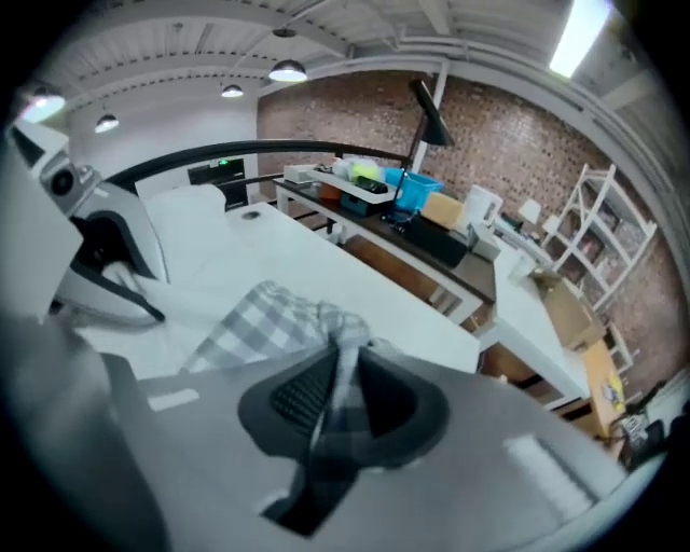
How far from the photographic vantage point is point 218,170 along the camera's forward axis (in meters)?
4.341

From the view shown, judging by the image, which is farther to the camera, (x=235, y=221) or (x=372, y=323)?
(x=235, y=221)

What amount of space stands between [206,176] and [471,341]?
7.230 metres

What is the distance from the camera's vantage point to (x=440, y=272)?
47.3 centimetres

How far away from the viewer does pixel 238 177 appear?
5.096 m

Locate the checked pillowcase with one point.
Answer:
(343,357)

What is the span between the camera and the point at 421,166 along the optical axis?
2125 millimetres

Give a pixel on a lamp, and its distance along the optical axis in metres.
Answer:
[436, 130], 0.424 metres

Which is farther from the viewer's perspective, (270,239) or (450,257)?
(450,257)

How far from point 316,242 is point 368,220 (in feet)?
0.886

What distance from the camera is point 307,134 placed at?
10.333 feet

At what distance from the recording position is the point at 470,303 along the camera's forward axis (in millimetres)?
452

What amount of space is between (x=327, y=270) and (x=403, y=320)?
0.607 feet

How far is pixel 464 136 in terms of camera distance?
5.012 ft

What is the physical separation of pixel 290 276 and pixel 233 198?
7259 mm

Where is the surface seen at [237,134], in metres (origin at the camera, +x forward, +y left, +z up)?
(3.878, 3.657, 4.521)

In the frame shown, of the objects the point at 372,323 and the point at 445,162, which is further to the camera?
the point at 445,162

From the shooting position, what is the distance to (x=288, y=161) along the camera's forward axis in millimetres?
4037

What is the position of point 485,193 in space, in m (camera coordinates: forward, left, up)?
(0.686, -0.766, 0.417)
